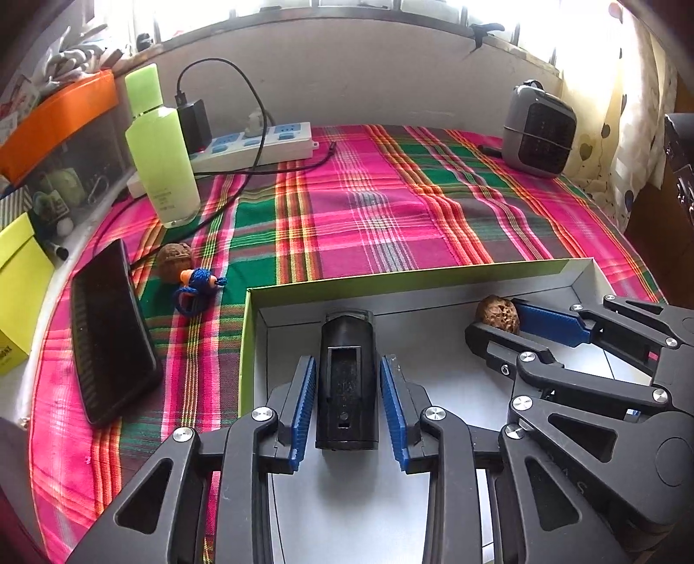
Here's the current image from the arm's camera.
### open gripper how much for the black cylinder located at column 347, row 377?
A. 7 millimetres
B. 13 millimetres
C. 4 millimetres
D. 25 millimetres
D

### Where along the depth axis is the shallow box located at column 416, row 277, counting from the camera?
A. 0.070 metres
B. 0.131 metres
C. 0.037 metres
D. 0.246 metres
B

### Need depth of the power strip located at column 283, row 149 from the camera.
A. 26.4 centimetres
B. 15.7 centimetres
A

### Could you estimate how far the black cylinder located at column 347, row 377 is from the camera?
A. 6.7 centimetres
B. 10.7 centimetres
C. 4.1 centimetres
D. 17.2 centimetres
B

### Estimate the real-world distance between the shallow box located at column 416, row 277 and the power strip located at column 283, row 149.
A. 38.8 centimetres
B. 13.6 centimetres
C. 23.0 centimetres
C

